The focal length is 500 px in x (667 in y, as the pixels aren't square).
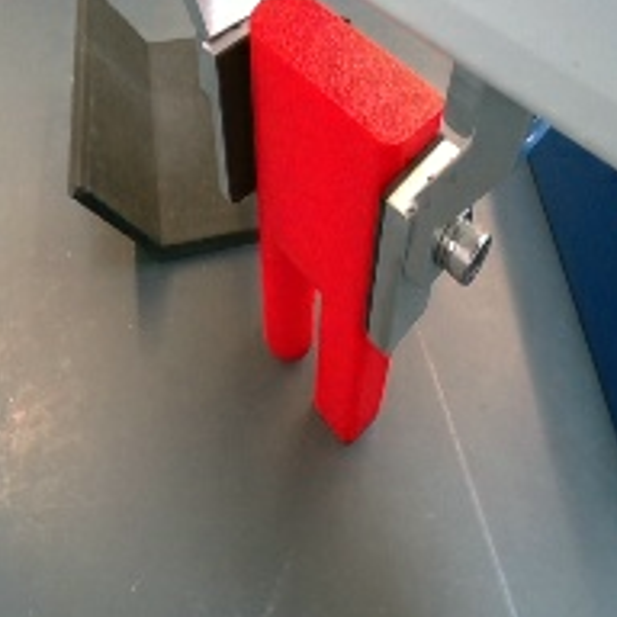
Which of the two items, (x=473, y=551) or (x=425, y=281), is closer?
(x=425, y=281)

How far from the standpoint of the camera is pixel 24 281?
0.211m

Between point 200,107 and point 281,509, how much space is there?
0.163 m

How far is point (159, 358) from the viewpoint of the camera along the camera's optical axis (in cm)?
19.6

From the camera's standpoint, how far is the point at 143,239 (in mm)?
209

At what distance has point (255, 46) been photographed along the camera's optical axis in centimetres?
12.9

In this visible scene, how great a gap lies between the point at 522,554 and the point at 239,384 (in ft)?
0.359

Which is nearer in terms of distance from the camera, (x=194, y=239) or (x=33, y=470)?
(x=33, y=470)

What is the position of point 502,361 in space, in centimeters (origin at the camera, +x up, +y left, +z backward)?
(-1.6, -7.8, -20.3)

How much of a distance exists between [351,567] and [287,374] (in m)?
0.060

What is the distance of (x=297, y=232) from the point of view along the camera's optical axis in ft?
0.491

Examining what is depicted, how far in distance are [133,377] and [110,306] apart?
0.030m

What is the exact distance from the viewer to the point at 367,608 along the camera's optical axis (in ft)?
0.514

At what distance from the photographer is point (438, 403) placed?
0.633 ft

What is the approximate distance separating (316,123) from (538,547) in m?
0.129

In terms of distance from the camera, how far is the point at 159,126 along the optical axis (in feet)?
0.820

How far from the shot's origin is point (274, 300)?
0.589 ft

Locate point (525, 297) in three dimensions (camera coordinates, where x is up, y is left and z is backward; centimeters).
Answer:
(0.4, -9.4, -21.9)

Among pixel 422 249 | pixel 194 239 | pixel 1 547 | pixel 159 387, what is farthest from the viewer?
pixel 194 239

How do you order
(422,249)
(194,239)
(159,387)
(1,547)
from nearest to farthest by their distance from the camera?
(422,249), (1,547), (159,387), (194,239)

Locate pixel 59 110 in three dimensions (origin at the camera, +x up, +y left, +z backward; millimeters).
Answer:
(79, 133, -265)

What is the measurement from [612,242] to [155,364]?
0.588 ft

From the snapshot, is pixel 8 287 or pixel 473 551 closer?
pixel 473 551
